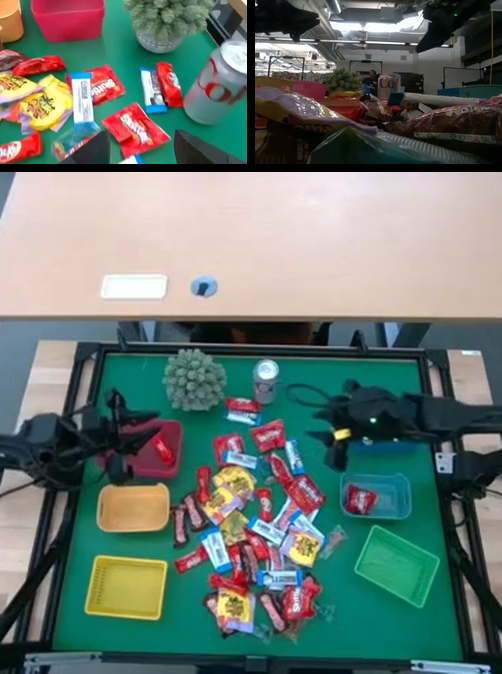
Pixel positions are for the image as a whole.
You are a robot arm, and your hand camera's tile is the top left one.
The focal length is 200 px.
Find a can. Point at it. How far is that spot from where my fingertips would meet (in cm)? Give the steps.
Where the fingertips would meet: pixel (141, 142), depth ≈ 10.9 cm
Can: pixel (225, 83), depth ≈ 23.1 cm
Ahead = object depth - fingertip depth = 23.1 - 10.9 = 12.2 cm
Right of the fingertips ≈ 11.1 cm
Down from the fingertips ≈ -4.8 cm
Total distance = √(ahead² + right² + down²) = √(12.2² + 11.1² + (-4.8)²) = 17.2 cm
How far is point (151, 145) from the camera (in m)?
0.278
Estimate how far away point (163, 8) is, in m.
0.304
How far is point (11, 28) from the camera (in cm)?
35.2
